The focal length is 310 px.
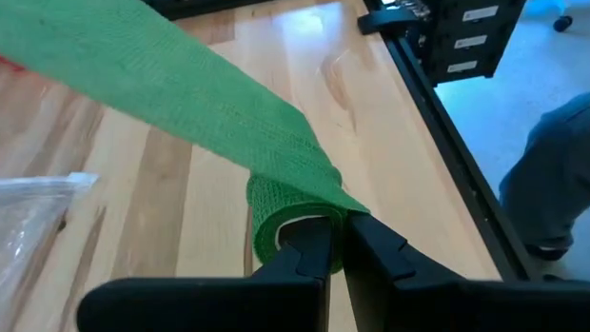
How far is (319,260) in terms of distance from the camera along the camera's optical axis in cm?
6.6

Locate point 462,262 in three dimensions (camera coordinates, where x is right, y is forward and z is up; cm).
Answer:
(9.5, 17.0, -5.4)

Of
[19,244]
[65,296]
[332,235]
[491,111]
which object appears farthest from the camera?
[491,111]

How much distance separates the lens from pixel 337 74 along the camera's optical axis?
28.4cm

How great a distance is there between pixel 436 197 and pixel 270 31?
261 mm

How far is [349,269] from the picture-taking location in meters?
0.088

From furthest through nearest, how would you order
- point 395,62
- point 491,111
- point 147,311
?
point 491,111
point 395,62
point 147,311

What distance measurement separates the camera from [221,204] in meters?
0.220

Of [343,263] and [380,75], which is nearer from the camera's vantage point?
[343,263]

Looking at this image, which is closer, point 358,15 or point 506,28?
point 358,15

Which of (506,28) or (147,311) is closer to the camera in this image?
(147,311)

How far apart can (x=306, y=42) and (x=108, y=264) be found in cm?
26.9

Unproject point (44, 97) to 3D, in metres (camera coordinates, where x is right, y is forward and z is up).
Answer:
(-0.278, 0.343, 0.076)

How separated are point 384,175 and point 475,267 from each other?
0.077 metres

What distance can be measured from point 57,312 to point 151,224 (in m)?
0.073

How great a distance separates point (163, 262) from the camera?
200mm

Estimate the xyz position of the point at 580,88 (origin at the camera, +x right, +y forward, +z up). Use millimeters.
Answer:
(1131, 1182, 305)

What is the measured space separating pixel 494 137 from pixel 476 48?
79.2 centimetres

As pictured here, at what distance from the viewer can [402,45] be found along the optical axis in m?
0.295

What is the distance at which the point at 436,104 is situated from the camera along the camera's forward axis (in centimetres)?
24.2

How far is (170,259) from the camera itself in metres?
0.200

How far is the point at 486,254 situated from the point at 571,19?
6.141ft

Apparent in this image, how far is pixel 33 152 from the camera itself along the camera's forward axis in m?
0.288
